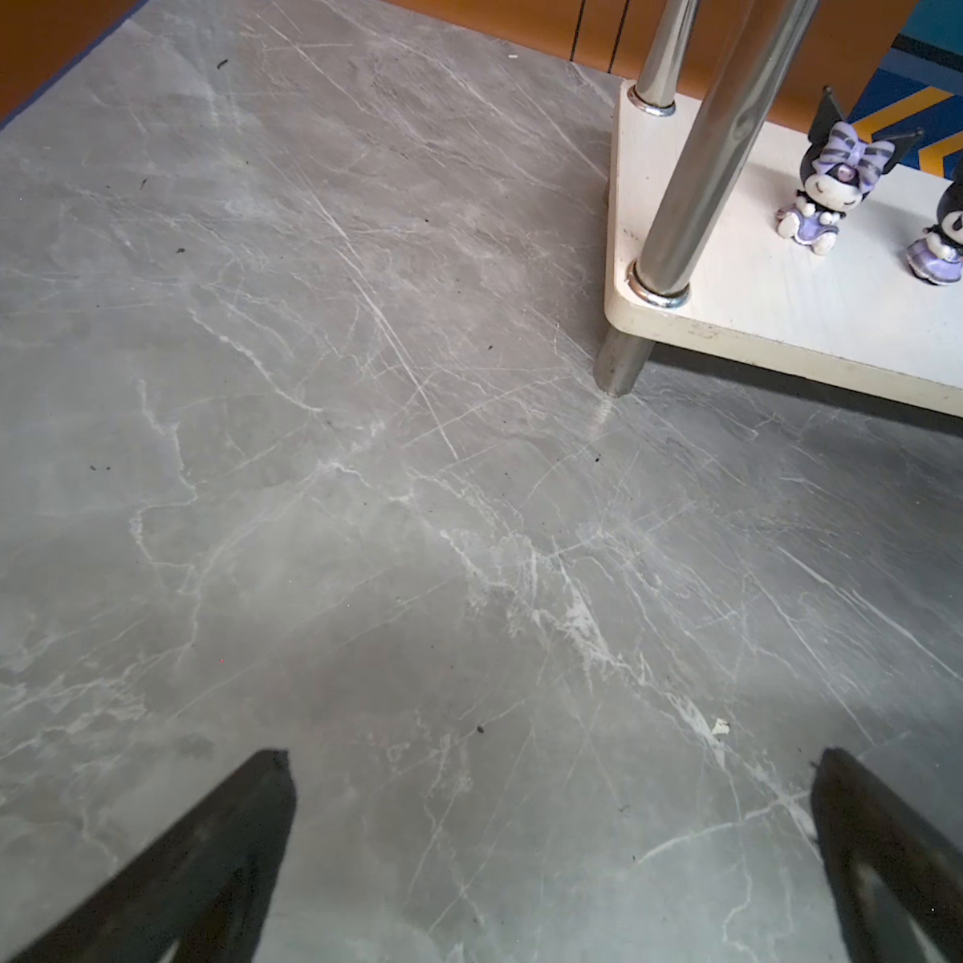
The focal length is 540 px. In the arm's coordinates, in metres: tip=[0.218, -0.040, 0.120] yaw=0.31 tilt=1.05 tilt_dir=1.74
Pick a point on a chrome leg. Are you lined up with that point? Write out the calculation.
Chrome leg: at (745, 85)
Going straight down, the gripper lands at: (480, 808)
Error right in the picture ≈ 0.056 m
Error up in the picture ≈ 0.186 m
Picture right, in the arm's axes = (cos(yaw), sin(yaw)) = (cos(0.31), sin(0.31)) = (0.952, 0.305)
Picture up, in the arm's axes = (-sin(yaw), cos(yaw)) = (-0.305, 0.952)
Move = error right · picture right + error up · picture up = 0.056 · (0.952, 0.305) + 0.186 · (-0.305, 0.952) = (-0.003, 0.194) m
New position = tip + move = (0.218, -0.040) + (-0.003, 0.194) = (0.215, 0.154) m
Length of the move = √((-0.003)² + 0.194²) = 0.194 m
Lined up (within 0.02 m)? 0.194 ≥ 0.02, so no
